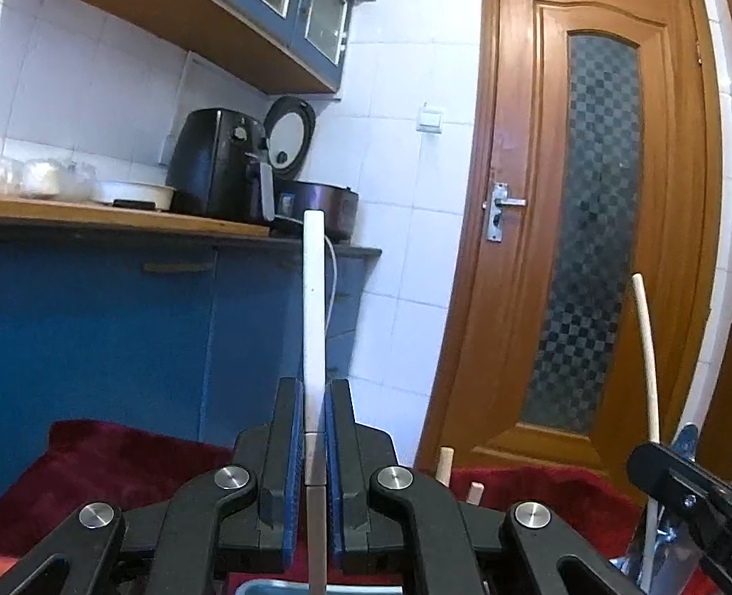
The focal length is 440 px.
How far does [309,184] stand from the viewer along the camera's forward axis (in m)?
1.231

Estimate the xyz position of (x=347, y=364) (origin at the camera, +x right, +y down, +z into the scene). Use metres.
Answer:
(-0.060, 0.225, 1.457)

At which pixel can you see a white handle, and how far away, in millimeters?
(314, 303), 133 millimeters

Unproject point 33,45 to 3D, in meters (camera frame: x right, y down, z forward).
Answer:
(-0.724, -0.560, 0.641)

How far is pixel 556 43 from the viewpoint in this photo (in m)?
1.161

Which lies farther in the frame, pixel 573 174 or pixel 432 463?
pixel 432 463

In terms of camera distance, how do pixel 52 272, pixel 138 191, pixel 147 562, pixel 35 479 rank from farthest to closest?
pixel 138 191 > pixel 52 272 > pixel 35 479 > pixel 147 562

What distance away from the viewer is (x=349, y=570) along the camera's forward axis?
0.224 ft

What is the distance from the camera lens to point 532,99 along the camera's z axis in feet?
3.973

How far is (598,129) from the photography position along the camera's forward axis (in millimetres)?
1161

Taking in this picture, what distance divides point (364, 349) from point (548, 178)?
811 millimetres

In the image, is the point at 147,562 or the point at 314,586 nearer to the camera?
the point at 147,562

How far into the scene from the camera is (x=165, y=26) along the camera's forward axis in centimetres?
90.7

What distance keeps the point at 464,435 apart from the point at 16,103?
1541 mm

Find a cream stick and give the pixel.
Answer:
(646, 351)

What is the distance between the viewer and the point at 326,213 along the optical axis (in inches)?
48.99

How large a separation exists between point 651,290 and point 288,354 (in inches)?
42.79

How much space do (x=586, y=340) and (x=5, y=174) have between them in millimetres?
1503

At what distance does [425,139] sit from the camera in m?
1.360
